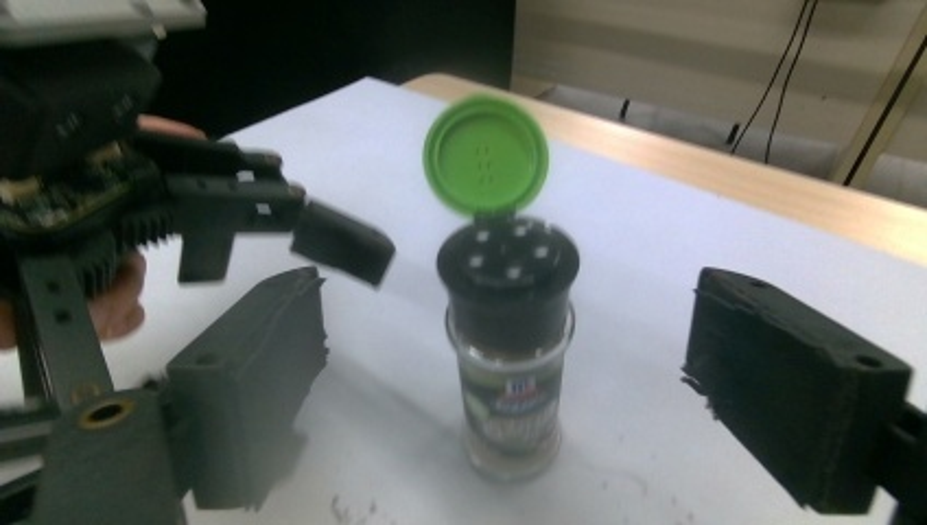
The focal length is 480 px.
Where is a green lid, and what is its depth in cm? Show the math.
Location: (484, 158)
Endpoints: (425, 155), (547, 155)
Span in the image = 547 − 425 = 122 px
Actual span ≈ 4.0 cm
Distance = focal length × actual span / span in the image = 480 × 4.0 / 122 = 15.7 cm
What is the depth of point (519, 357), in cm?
14.2
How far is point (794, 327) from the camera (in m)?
0.073
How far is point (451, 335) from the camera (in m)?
0.152
